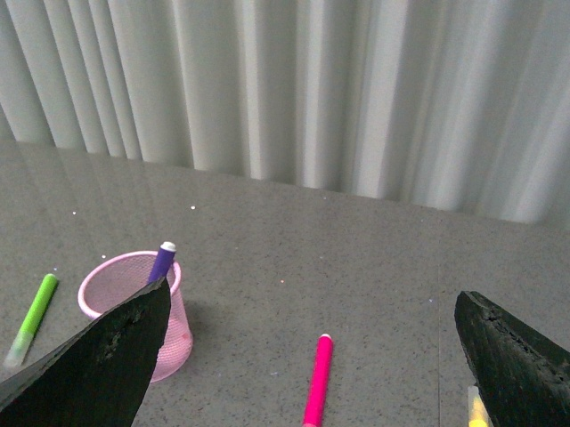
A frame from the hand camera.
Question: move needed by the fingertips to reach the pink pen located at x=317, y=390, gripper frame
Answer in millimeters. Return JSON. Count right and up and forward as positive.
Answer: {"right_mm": 22, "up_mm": -233, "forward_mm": 127}

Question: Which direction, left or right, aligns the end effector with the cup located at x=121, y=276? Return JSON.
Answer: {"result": "left"}

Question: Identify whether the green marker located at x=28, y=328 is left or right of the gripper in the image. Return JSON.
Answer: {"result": "left"}

